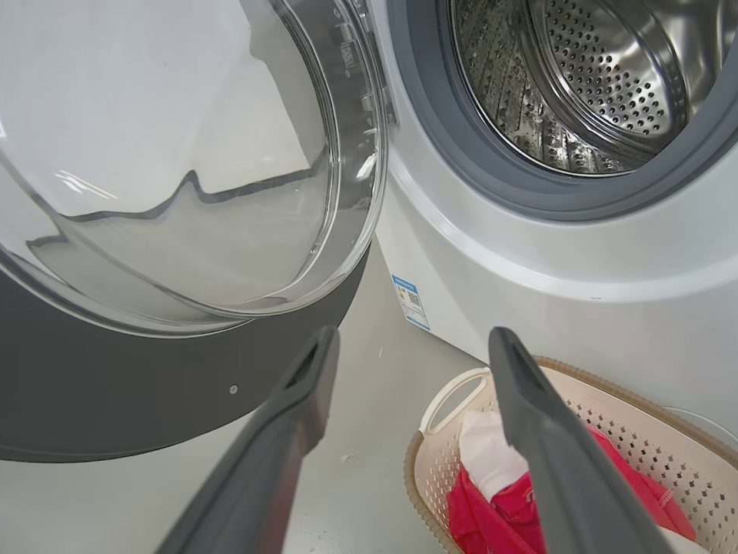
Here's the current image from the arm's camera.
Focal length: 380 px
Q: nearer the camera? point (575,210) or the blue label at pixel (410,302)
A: point (575,210)
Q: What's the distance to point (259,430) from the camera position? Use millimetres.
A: 76 millimetres
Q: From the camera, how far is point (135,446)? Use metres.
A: 0.288 metres
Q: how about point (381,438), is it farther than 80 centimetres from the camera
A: no
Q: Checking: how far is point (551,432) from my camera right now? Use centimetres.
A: 6.7 centimetres
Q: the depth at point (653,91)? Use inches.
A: 22.3 inches
